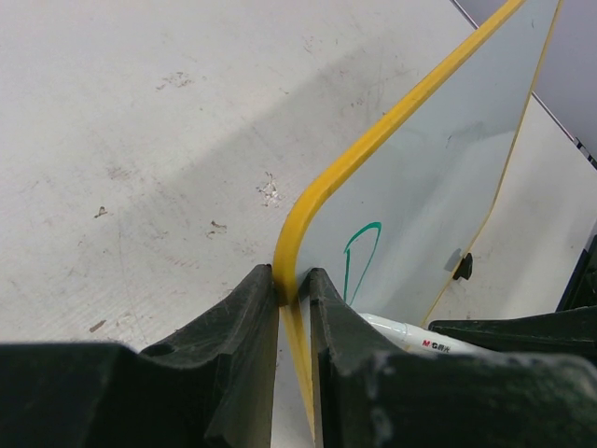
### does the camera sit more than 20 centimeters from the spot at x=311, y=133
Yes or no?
Yes

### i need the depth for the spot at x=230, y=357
Maybe 6.8 centimeters.

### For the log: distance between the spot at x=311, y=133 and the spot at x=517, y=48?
Approximately 23.2 centimeters.

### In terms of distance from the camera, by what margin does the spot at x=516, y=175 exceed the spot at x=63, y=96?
22.1 centimeters more distance.

